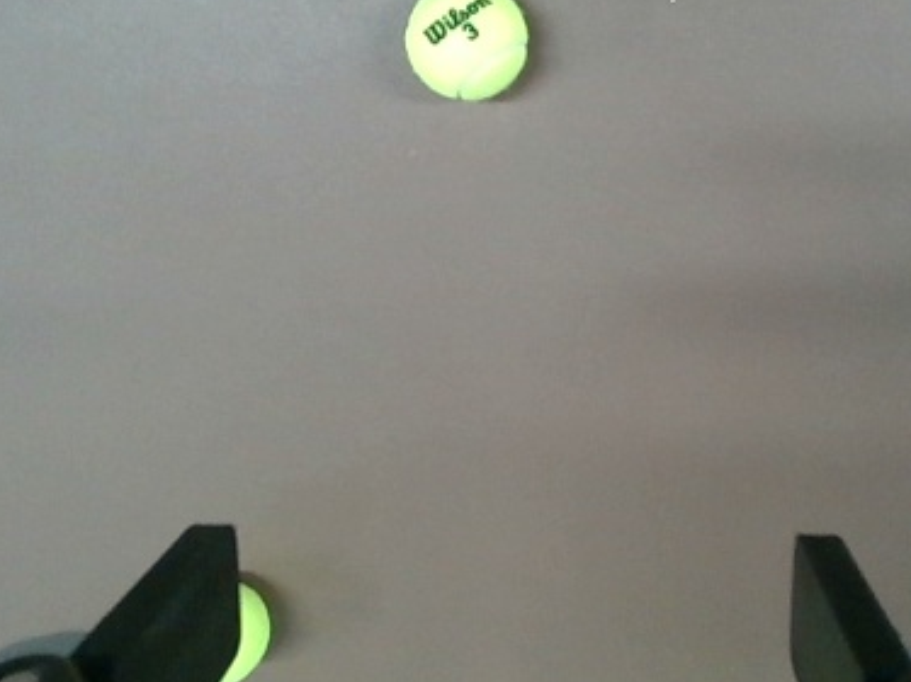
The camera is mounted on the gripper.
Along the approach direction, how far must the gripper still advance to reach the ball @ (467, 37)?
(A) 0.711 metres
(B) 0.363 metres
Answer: B
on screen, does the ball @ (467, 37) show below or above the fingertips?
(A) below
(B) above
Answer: B
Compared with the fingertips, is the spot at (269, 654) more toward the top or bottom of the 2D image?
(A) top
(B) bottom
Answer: B
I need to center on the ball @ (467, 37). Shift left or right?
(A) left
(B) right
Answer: A
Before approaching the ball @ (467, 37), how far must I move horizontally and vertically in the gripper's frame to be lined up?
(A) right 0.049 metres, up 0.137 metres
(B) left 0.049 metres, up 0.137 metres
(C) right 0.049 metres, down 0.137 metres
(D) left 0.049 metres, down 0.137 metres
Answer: B
